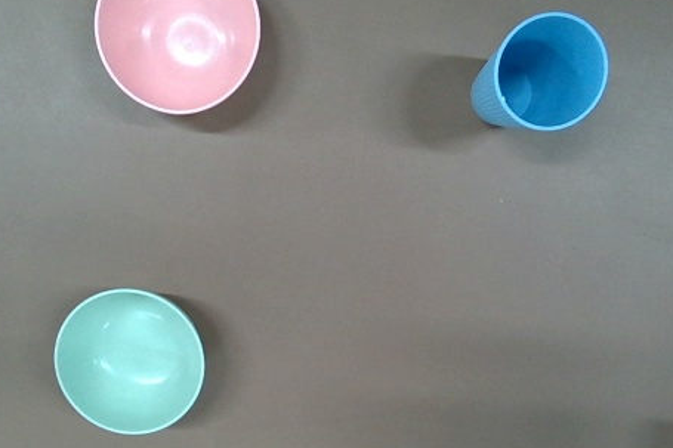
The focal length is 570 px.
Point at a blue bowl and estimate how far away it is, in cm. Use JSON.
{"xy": [129, 351], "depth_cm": 55.6}
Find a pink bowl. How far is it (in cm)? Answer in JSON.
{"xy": [178, 28], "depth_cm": 50.3}
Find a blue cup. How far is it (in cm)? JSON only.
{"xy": [543, 80], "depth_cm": 49.0}
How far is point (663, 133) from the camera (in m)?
0.519
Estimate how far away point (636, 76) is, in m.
0.512
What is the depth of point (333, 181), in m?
0.532
